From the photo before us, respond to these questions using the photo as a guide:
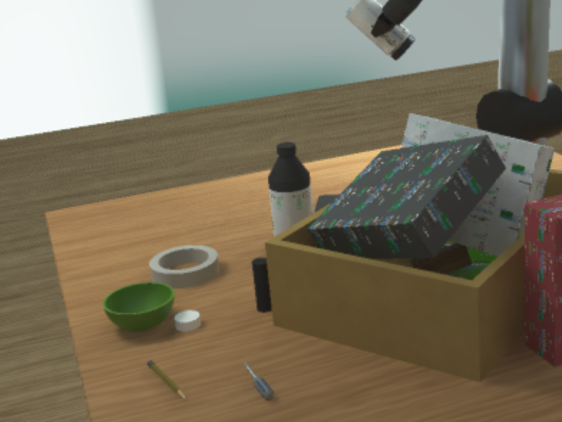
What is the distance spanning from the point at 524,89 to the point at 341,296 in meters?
0.509

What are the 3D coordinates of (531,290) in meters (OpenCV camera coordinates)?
(0.296, 0.094, 1.050)

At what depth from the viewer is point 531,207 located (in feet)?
3.320

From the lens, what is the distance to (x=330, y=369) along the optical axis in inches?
42.84

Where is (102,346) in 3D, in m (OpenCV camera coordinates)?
(-0.231, 0.175, 1.201)

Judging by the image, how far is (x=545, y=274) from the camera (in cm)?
101.4

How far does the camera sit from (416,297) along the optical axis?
3.417ft

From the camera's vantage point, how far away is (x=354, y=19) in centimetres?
166.9

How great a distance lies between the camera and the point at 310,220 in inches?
47.92

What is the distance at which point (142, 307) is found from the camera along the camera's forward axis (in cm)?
127.4

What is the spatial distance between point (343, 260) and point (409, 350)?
0.437 ft

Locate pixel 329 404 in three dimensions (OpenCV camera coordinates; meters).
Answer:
(0.055, 0.216, 1.021)

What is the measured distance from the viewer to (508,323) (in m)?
1.071

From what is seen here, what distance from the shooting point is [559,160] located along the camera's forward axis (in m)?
1.705
